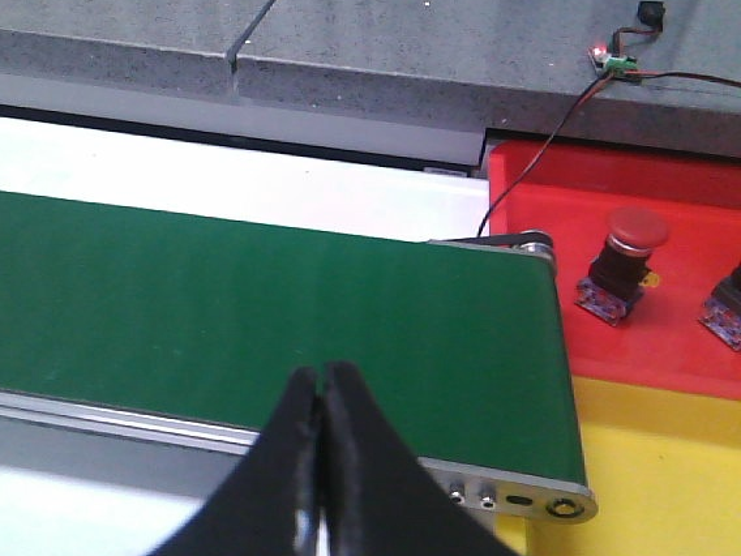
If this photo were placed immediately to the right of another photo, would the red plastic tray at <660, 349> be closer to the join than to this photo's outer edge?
no

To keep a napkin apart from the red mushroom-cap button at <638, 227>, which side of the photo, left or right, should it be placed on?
left

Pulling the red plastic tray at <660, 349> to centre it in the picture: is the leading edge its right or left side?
left

